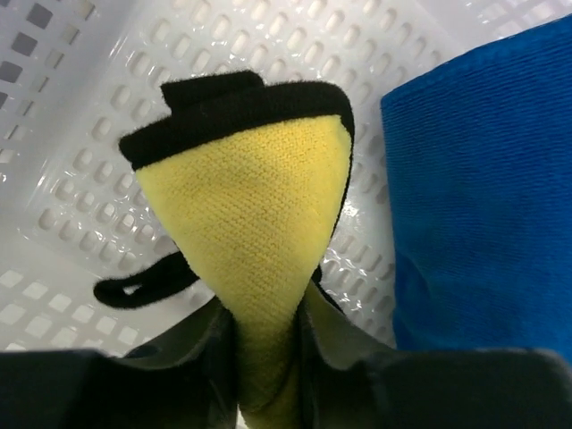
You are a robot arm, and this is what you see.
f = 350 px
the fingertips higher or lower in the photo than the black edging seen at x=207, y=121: Lower.
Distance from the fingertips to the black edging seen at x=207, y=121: 84 mm.
